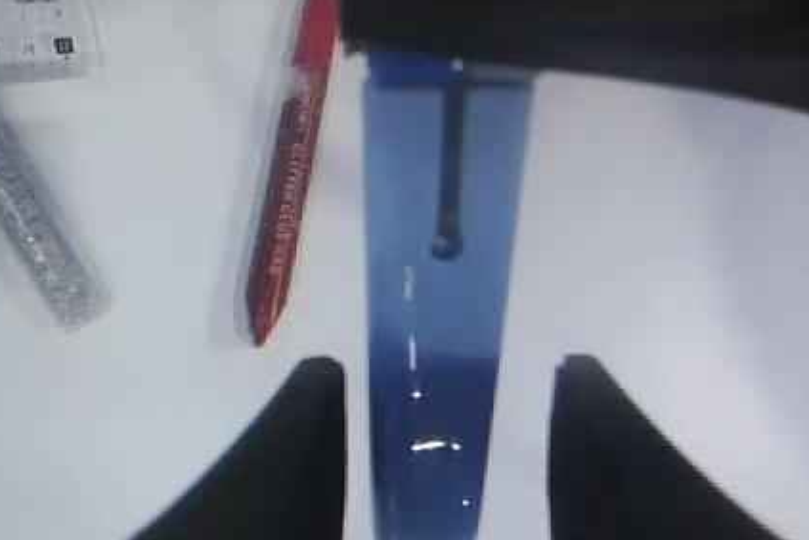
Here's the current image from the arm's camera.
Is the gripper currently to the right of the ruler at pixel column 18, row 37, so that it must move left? Yes.
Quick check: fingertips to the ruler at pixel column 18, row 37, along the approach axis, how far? 18.1 cm.
